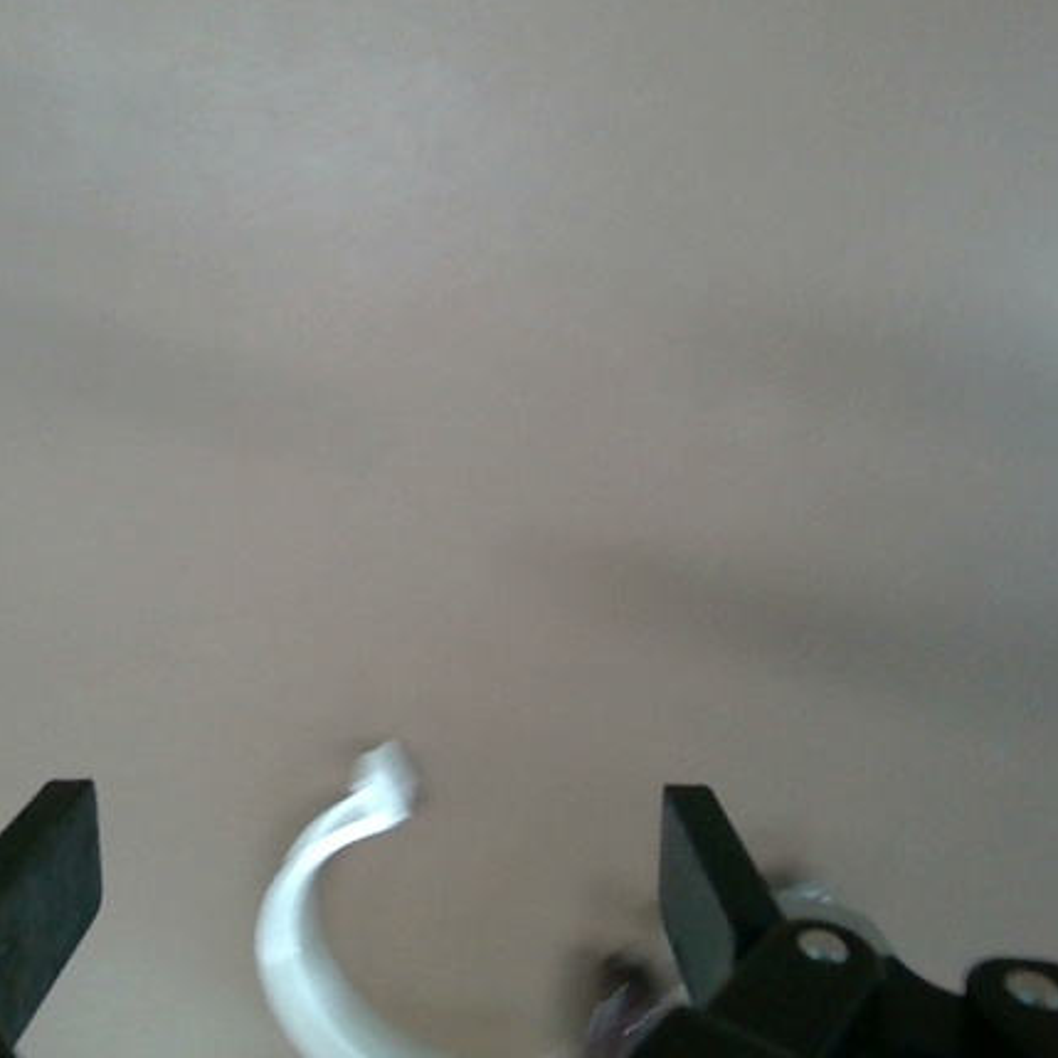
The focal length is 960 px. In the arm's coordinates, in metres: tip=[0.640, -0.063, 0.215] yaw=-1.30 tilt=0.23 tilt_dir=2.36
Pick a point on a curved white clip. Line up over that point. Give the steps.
Curved white clip: pixel (319, 1009)
Where the gripper would land: (525, 521)
Gap right in the image: about -0.096 m
Gap up in the image: about -0.238 m
Image right, in the arm's axes = (cos(yaw), sin(yaw)) = (cos(-1.30), sin(-1.30)) = (0.267, -0.964)
Image up, in the arm's axes = (-sin(yaw), cos(yaw)) = (0.964, 0.267)
Move = gap right * image right + gap up * image up = -0.096 * (0.267, -0.964) + (-0.238) * (0.964, 0.267) = (-0.255, 0.029) m
New position = tip + move = (0.640, -0.063) + (-0.255, 0.029) = (0.385, -0.034) m
Length of the move = sqrt((-0.255)^2 + 0.029^2) = 0.257 m
Lined up before the move (within 0.02 m)? 0.257 >= 0.02, so no
